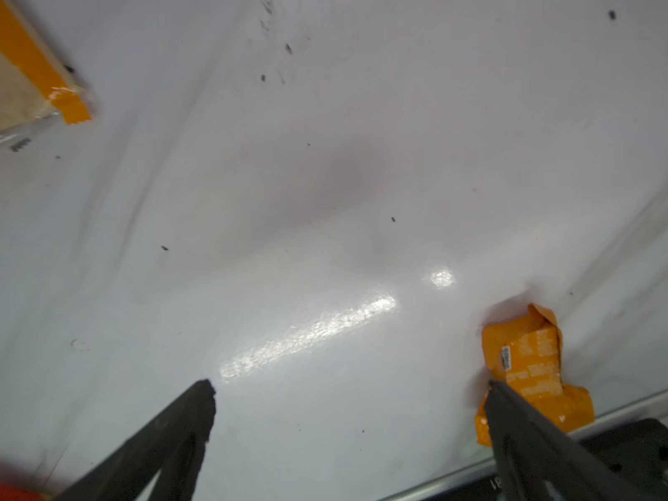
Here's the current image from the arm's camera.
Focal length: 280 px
### Kindly provide the distance between the spot at x=234, y=211 and the spot at x=595, y=150. Give it in inches. Just the number.
7.7

### Tell me the distance between the camera and the spot at x=251, y=282. Give it in inches. Just the number.
6.5

### Can you tell me whether the spot at x=595, y=150 or the spot at x=649, y=321 is closer to the camera?
spot at x=595, y=150

